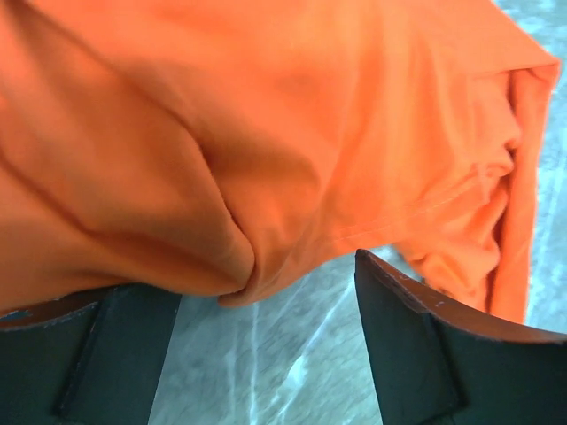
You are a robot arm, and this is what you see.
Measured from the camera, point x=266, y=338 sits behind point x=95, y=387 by 10.2 cm.
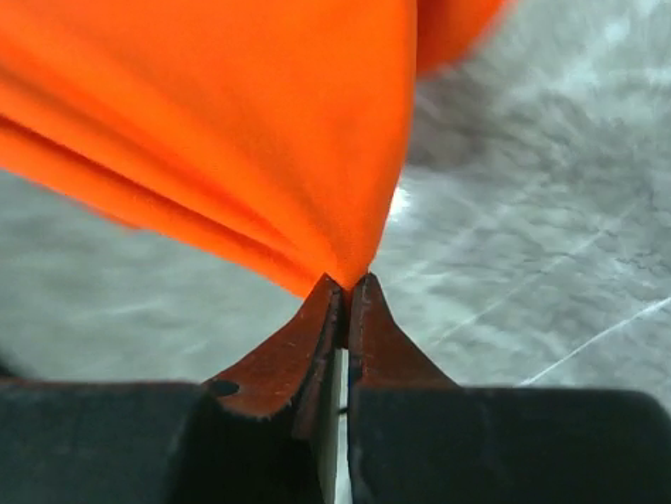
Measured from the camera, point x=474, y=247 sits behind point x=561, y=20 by 4.1 cm.
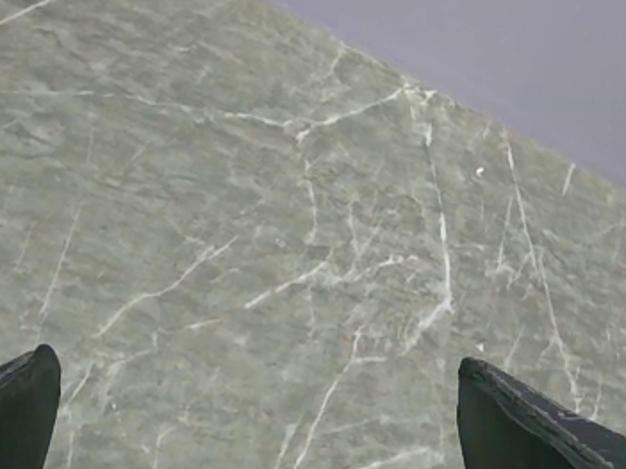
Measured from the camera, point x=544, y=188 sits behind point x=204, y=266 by 24.6 cm.
